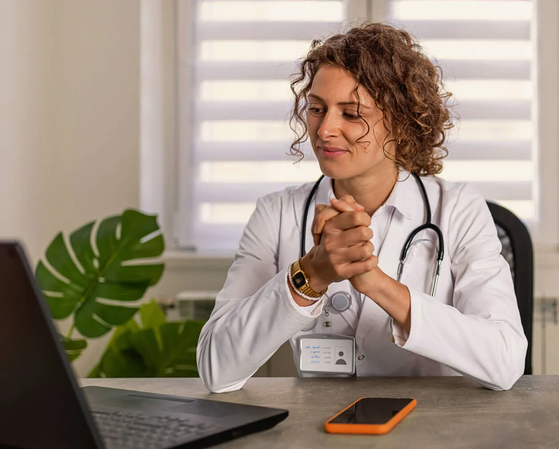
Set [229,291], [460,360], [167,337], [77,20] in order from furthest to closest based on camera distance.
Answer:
[77,20] > [167,337] > [229,291] > [460,360]

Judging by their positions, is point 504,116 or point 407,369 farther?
point 504,116

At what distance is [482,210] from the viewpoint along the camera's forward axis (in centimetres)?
136

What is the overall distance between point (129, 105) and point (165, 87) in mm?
229

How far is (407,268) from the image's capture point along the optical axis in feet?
4.29

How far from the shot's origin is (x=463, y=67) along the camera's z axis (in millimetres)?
2303

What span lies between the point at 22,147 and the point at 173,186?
599mm

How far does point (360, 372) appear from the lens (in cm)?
129

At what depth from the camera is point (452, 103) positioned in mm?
1986

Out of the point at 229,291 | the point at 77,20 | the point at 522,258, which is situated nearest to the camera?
the point at 229,291

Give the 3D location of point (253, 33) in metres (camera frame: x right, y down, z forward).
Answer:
(-0.10, -0.75, 2.33)

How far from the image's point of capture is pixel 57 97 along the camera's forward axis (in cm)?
224

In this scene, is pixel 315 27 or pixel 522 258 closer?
pixel 522 258

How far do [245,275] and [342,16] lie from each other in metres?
1.45

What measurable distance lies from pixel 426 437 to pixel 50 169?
6.11 ft

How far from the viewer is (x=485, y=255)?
1263mm

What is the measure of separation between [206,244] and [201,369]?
131 cm

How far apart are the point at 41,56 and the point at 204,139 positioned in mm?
663

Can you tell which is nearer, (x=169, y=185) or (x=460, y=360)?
(x=460, y=360)

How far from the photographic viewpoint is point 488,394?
3.28 ft

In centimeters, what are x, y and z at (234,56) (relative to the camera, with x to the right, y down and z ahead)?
(-18, -67, 238)

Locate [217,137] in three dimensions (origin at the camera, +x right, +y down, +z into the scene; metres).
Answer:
(-0.25, -0.35, 2.39)

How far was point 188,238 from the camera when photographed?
2.39 metres
